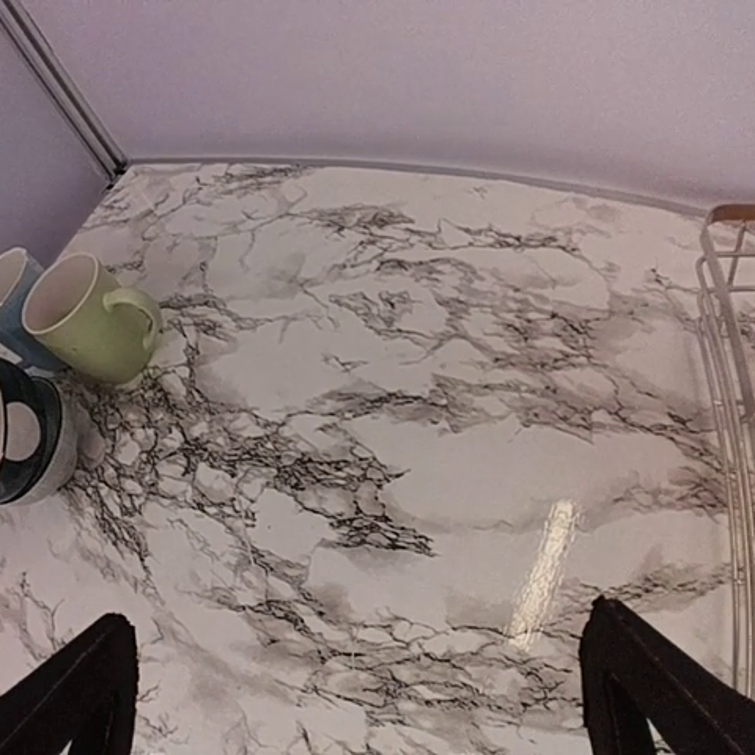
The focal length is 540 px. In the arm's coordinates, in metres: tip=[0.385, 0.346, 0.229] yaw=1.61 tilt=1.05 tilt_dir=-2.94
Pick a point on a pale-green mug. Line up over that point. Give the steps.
Pale-green mug: pixel (99, 323)
Where the gripper would land: (457, 669)
Error right in the picture: about -0.238 m
Error up in the picture: about 0.238 m
Picture right, in the arm's axes = (cos(yaw), sin(yaw)) = (cos(1.61), sin(1.61)) = (-0.039, 0.999)
Picture up, in the arm's axes = (-sin(yaw), cos(yaw)) = (-0.999, -0.039)
Move = error right * picture right + error up * picture up = -0.238 * (-0.039, 0.999) + 0.238 * (-0.999, -0.039) = (-0.228, -0.247) m
Target = tip + move = (0.385, 0.346) + (-0.228, -0.247) = (0.157, 0.099) m
Length of the move = sqrt((-0.228)^2 + (-0.247)^2) = 0.336 m
Lined up to begin with (within 0.02 m)? 0.336 >= 0.02, so no
